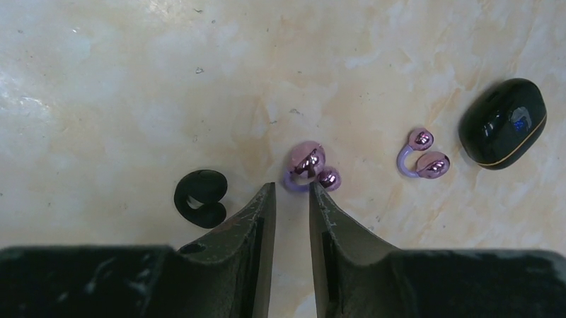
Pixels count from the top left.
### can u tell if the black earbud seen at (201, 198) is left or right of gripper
left

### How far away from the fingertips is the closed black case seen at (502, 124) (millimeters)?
125 mm

